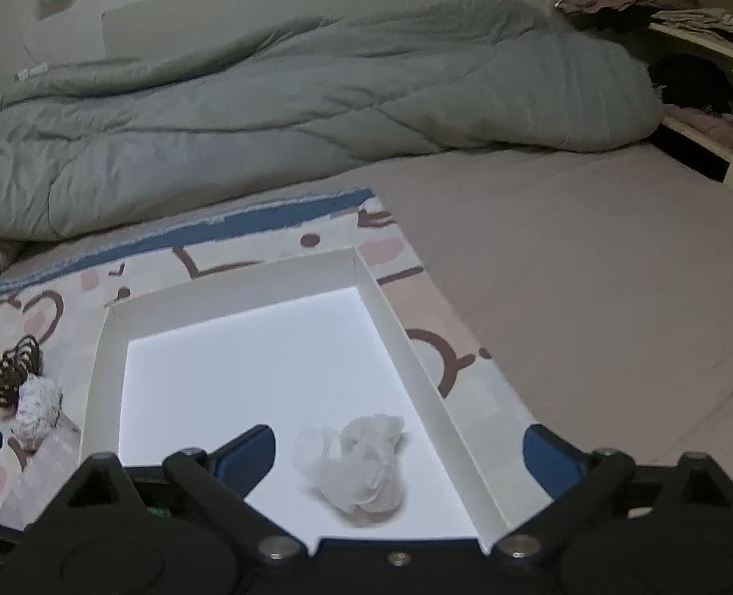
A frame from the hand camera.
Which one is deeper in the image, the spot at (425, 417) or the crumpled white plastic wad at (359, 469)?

The spot at (425, 417) is further.

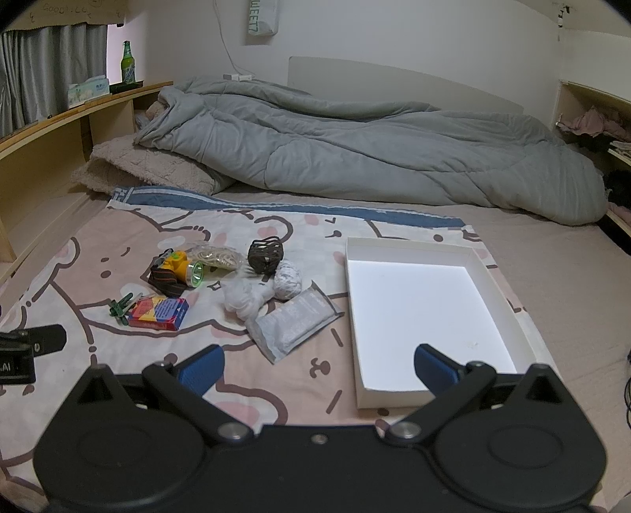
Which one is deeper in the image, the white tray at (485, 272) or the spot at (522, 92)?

The spot at (522, 92) is further.

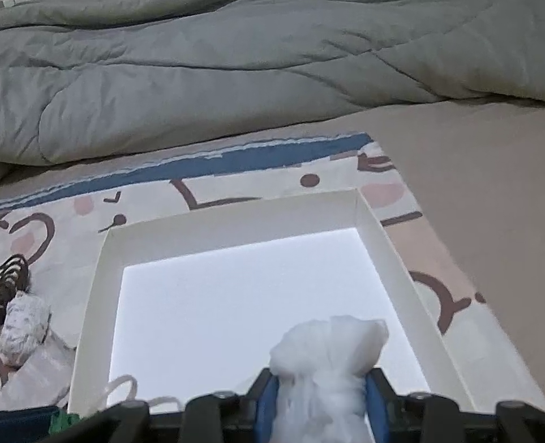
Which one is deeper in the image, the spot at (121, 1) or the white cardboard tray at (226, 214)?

The spot at (121, 1) is further.

